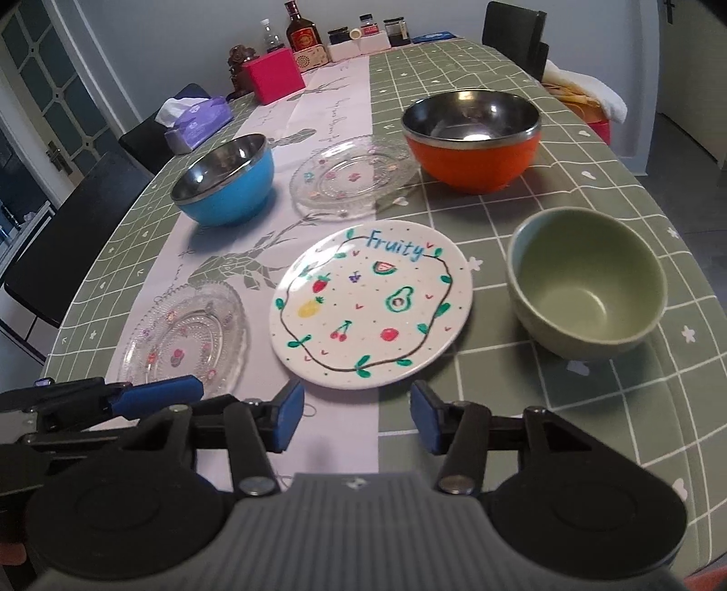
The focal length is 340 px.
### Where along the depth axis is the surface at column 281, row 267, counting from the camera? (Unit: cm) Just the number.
30.1

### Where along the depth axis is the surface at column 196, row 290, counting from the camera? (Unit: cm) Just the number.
31.4

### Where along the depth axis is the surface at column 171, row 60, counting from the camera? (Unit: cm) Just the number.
86.9

